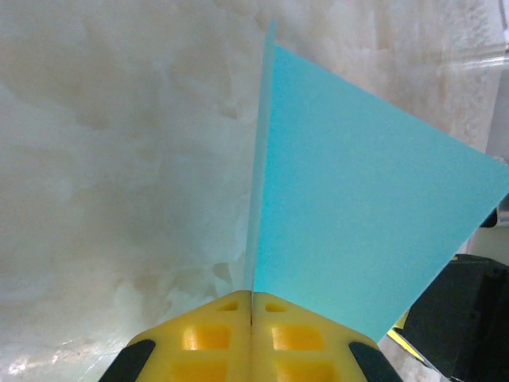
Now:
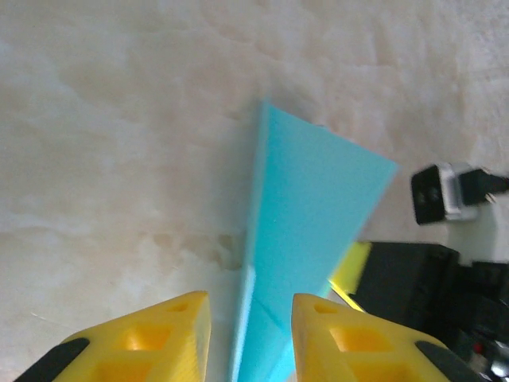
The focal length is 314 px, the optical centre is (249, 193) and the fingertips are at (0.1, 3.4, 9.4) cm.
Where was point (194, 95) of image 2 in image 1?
[183, 87]
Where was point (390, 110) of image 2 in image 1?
[386, 96]
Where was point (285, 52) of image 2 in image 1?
[288, 29]
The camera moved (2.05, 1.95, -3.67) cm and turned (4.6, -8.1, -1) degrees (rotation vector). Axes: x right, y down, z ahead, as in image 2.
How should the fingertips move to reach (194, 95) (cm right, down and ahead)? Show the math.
Match in image 1: (183, 87)
Lens distortion: small
With the camera's turn undone = (183, 87) rotated by (-4.6, 8.1, 1) degrees = (231, 115)
Parallax in x = 231 - 194 = 37 px
Pixels from centre = 231 - 249 = -18 px
Depth = (focal length * move right - pixels from centre * move ahead) / parallax = (314 * 2.05 - (-18) * (-3.67)) / 37 = (643.7 - 66.06) / 37 = 577.64 / 37 = 15.6 cm
Right of the camera = (x - centre x) * depth / focal length = (194 - 249) * 15.6 / 314 = -2.7 cm
Down from the camera = (y - centre y) * depth / focal length = (95 - 193) * 15.6 / 314 = -4.9 cm
Offset = (right, down, depth) - fingertips = (-2.7, -4.9, 15.6) - (0.1, 3.4, 9.4) = (-2.8, -8.3, 6.2) cm
Between the fingers? no
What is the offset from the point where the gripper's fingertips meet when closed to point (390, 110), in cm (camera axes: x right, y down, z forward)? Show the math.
Match in image 1: (386, 96)
Lens distortion: small
With the camera's turn undone = (386, 96) rotated by (-4.6, 8.1, 1) degrees = (441, 120)
Parallax in x = 441 - 390 = 51 px
Pixels from centre = 441 - 249 = 192 px
Depth = (focal length * move right - pixels from centre * move ahead) / parallax = (314 * 2.05 - 192 * (-3.67)) / 51 = (643.7 - (-704.64)) / 51 = 1348.34 / 51 = 26.4 cm
Right of the camera ~ 12.1 cm
Down from the camera ~ -7.1 cm
Offset = (right, down, depth) - fingertips = (12.1, -7.1, 26.4) - (0.1, 3.4, 9.4) = (12.0, -10.5, 17.0) cm
Between the fingers? no
